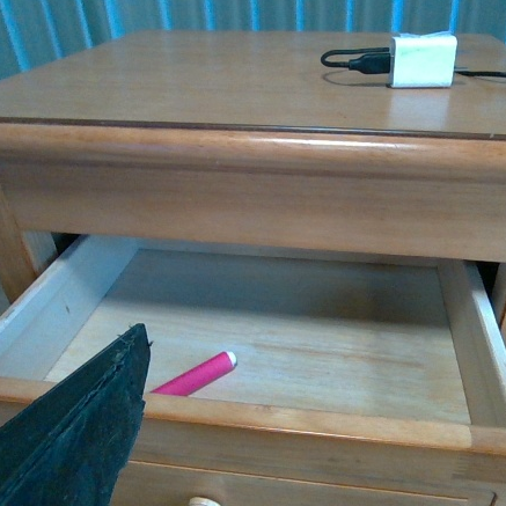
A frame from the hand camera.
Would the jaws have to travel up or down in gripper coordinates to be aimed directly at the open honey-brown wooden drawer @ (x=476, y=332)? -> down
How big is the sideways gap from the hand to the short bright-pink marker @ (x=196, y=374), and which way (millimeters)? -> left 87
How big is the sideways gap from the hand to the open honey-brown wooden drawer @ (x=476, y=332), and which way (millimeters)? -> right 128
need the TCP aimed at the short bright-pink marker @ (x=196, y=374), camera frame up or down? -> down
